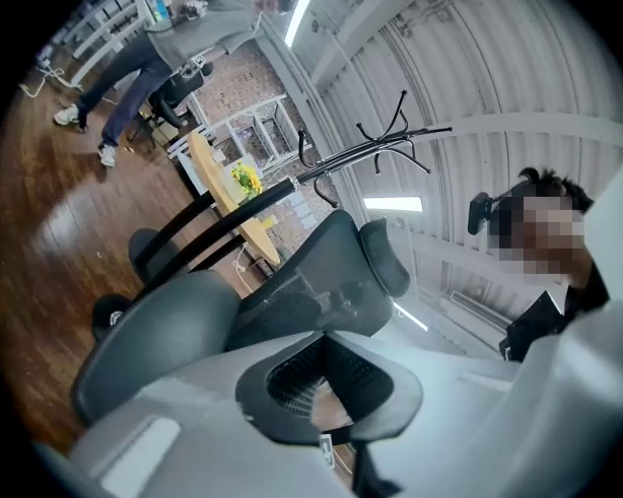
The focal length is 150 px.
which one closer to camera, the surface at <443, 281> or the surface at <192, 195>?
the surface at <192, 195>
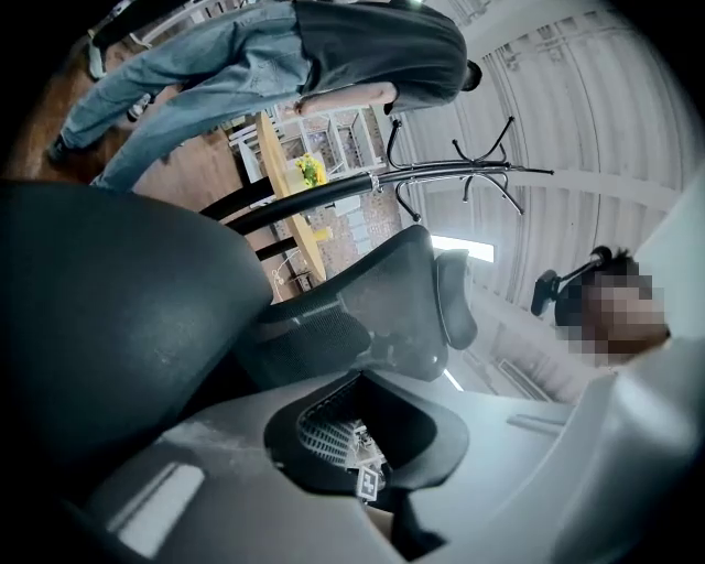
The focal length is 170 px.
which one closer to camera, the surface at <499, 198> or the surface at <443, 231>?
the surface at <499, 198>
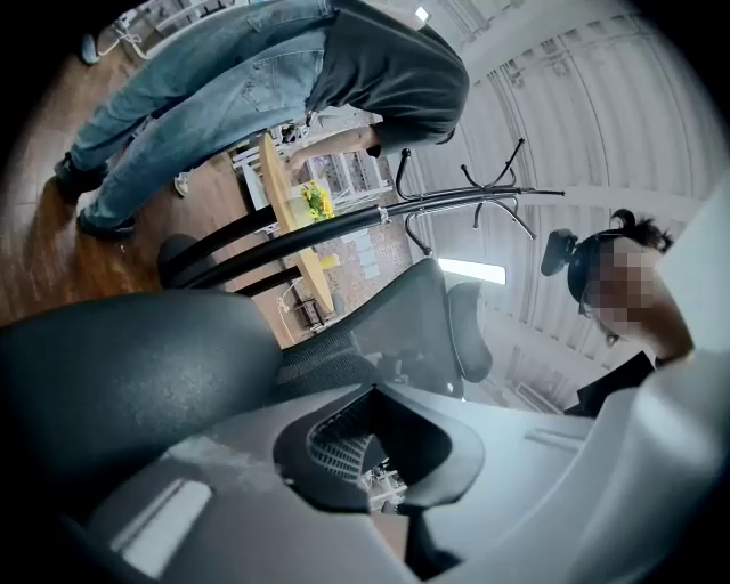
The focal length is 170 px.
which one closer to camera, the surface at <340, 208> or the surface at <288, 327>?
the surface at <288, 327>
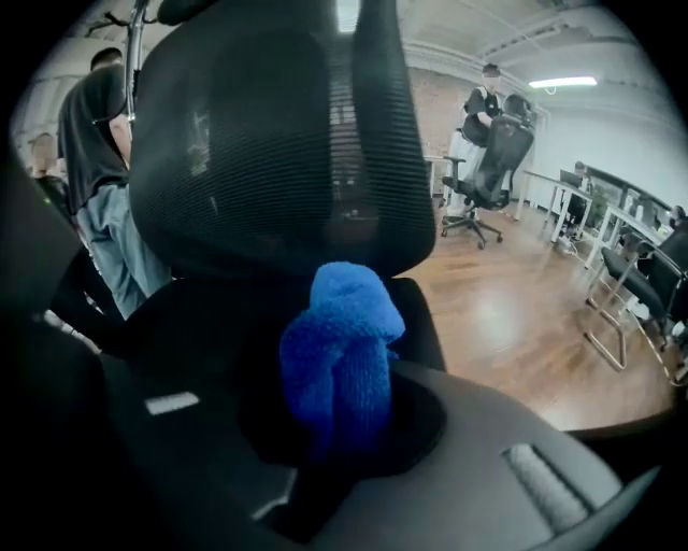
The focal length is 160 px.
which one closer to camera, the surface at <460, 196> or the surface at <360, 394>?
the surface at <360, 394>
